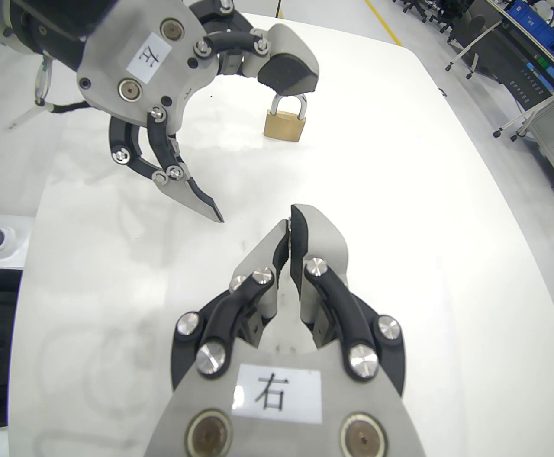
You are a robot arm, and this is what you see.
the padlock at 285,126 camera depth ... 237 millimeters
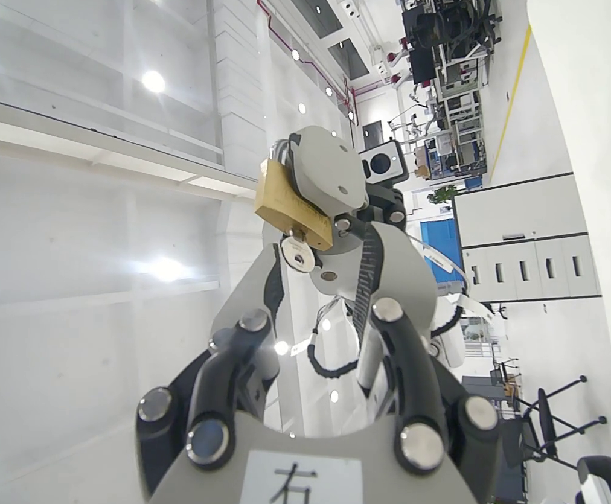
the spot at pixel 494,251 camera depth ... 1868 millimeters
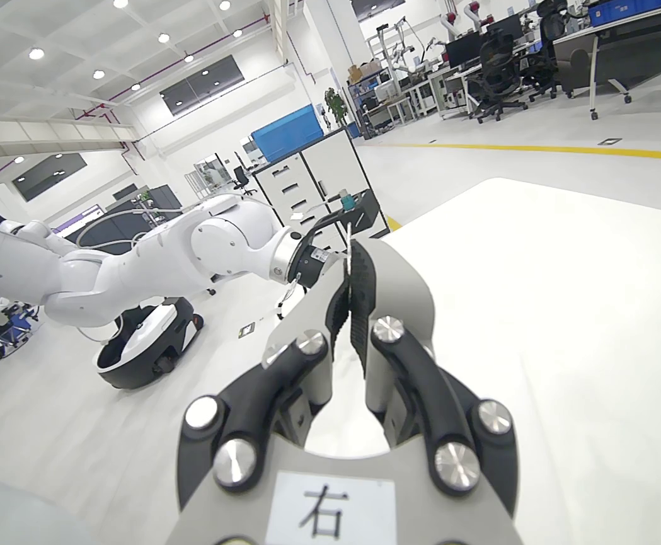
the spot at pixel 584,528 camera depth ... 183 millimeters
